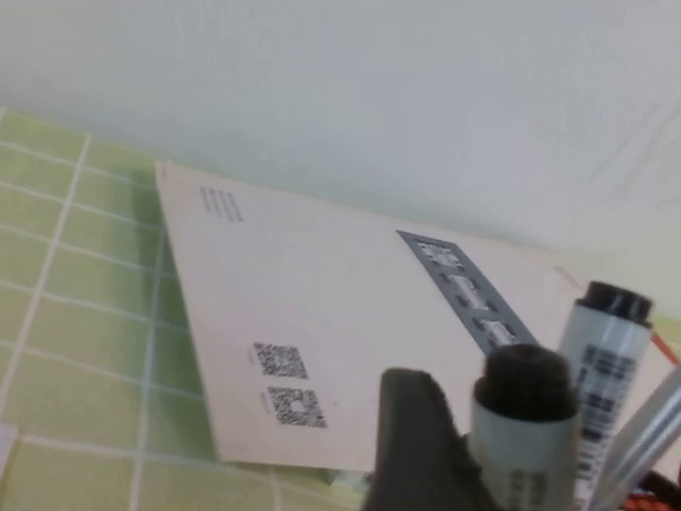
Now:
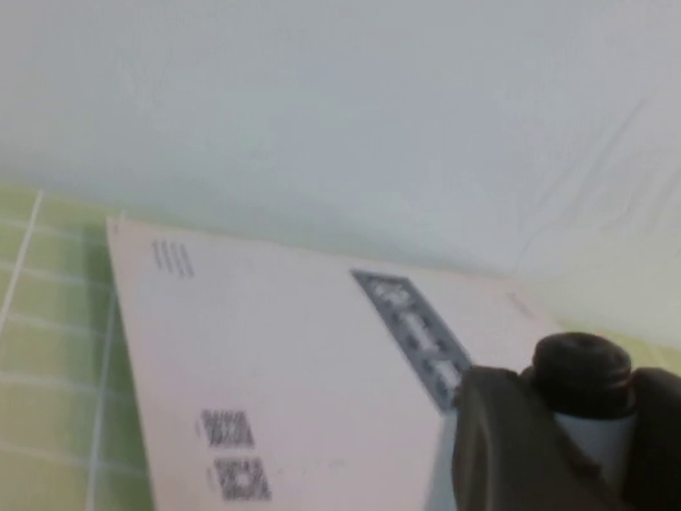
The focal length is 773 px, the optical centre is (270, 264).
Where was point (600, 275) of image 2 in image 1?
[649, 255]
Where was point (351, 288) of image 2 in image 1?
[399, 248]
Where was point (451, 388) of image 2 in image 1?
[500, 346]
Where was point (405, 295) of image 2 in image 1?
[452, 258]
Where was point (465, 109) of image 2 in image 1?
[522, 72]
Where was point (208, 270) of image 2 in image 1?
[256, 218]
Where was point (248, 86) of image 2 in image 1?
[304, 37]
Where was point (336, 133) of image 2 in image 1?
[389, 91]
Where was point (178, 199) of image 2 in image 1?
[225, 152]
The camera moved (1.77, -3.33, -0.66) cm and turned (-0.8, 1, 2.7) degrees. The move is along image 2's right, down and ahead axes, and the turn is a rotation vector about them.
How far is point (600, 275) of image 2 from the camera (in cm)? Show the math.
Same point in image 1: (649, 255)
Lens distortion: small
With the camera's turn undone = (649, 255) rotated by (0.8, -1, -2.7) degrees = (631, 227)
Shift in y = 227 − 275 = -48 px
Pixels from centre = 227 − 264 = -37 px
Depth = (focal length × move down − pixels from centre × move ahead) / shift = (773 × (-3.33) − (-37) × (-0.66)) / (-48) = (-2574.09 − 24.42) / (-48) = -2598.51 / (-48) = 54.1 cm
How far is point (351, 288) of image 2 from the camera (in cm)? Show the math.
Same point in image 1: (399, 248)
Lens distortion: small
With the camera's turn undone = (399, 248) rotated by (0.8, -1, -2.7) degrees = (384, 232)
Shift in y = 232 − 288 = -56 px
Pixels from centre = 232 − 264 = -32 px
Depth = (focal length × move down − pixels from centre × move ahead) / shift = (773 × (-3.33) − (-32) × (-0.66)) / (-56) = (-2574.09 − 21.12) / (-56) = -2595.21 / (-56) = 46.3 cm
